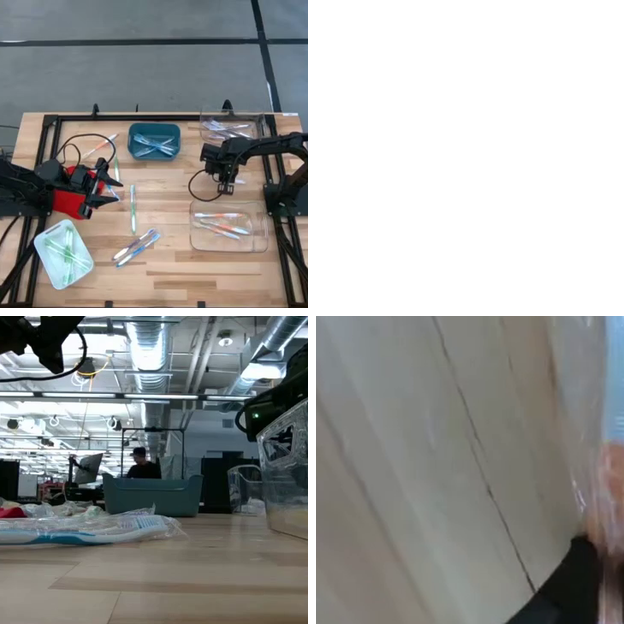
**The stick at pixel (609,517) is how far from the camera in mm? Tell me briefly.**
89 mm.

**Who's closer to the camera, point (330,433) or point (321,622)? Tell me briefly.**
Point (330,433), it seems.

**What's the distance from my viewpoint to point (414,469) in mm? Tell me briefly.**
I'd estimate 94 mm.

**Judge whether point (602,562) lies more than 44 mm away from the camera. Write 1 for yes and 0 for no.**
1

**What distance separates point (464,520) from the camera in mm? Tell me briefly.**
About 97 mm from the camera.

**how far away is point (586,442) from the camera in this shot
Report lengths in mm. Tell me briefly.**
Somewhere near 83 mm.

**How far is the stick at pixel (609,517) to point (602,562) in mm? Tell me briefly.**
Around 12 mm.

